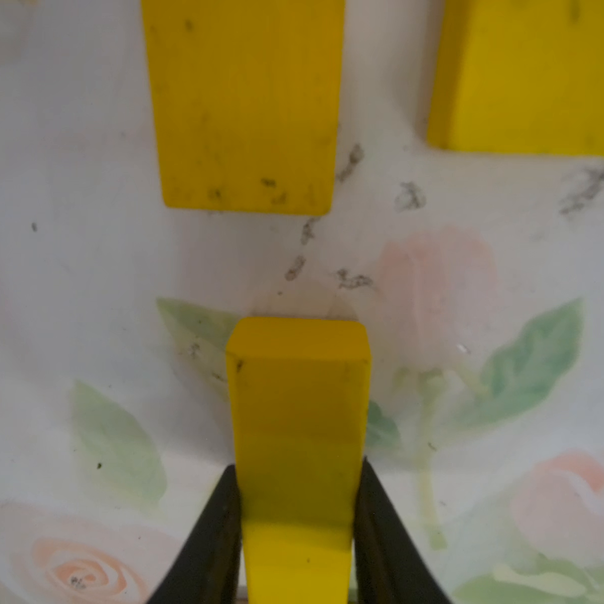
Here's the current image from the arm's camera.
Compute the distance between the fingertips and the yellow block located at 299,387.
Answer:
About 41 millimetres.
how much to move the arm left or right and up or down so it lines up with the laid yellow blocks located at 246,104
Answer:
Left by 8 millimetres, up by 89 millimetres.
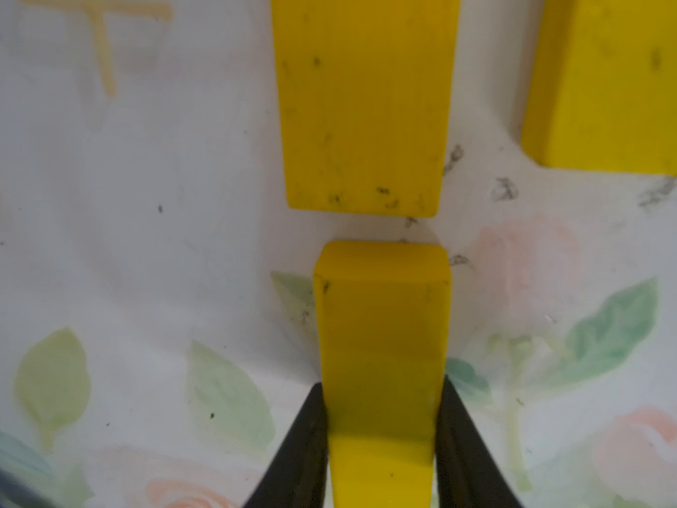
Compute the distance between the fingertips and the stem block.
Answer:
About 84 millimetres.
